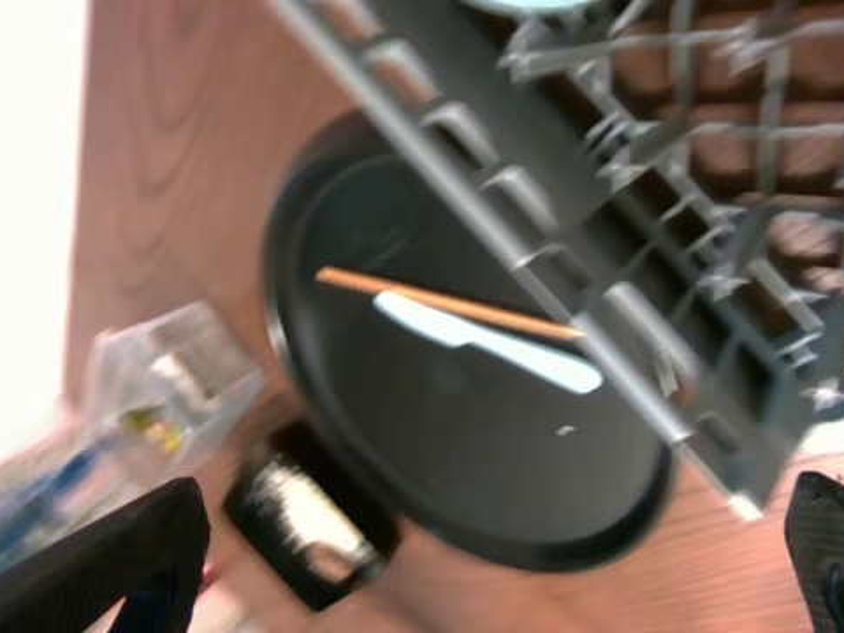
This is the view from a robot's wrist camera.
what sideways move puts the gripper in line with the round tray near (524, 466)?
Answer:
0.7 inches right
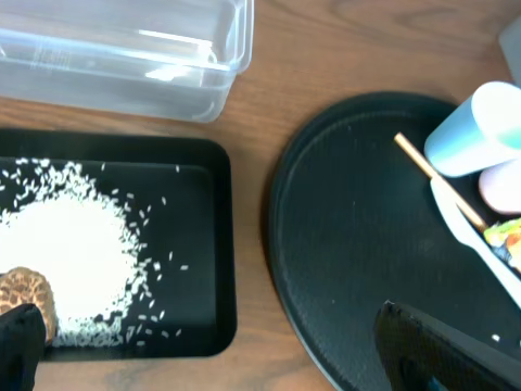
what sideways move puts the gripper in line with the thin wooden stick near (399, 139)?
Answer:
8.5 inches right
